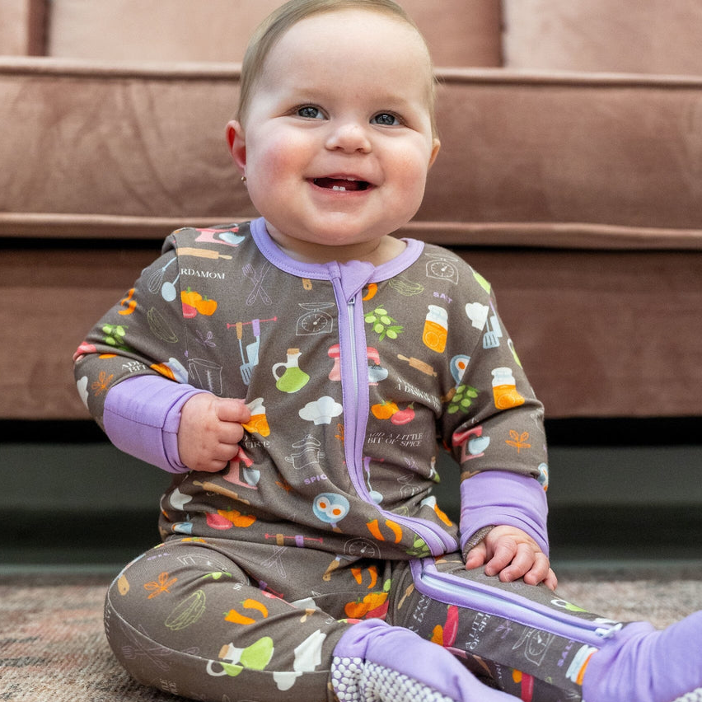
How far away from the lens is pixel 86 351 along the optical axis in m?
0.78

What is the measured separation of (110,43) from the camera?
1.67 m

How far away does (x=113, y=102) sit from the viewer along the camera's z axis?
3.22ft

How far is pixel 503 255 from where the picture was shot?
40.5 inches

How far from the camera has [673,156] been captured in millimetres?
1005

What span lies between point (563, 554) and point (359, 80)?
2.21ft

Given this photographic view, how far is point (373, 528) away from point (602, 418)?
49cm

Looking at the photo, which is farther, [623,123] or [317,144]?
[623,123]

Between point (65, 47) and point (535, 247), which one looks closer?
point (535, 247)

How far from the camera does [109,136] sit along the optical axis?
0.98m

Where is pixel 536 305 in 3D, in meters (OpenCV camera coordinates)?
(0.21, -0.05, 1.03)

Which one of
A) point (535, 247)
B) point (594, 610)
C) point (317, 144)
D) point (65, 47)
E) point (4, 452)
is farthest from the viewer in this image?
point (65, 47)

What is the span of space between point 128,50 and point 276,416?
1.16 m

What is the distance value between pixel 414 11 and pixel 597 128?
0.81 metres

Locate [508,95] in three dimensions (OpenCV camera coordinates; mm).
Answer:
(175, -284, 1006)

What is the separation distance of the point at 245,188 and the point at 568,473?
75 cm

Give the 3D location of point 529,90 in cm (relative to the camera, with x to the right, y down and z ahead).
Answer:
(20, -29, 101)

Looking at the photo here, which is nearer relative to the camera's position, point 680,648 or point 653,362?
point 680,648

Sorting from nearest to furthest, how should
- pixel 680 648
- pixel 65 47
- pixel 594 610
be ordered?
1. pixel 680 648
2. pixel 594 610
3. pixel 65 47

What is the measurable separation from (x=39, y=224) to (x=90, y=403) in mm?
290

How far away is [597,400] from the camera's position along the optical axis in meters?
1.04

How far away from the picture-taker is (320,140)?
0.73m

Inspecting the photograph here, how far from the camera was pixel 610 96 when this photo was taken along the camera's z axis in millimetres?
1017
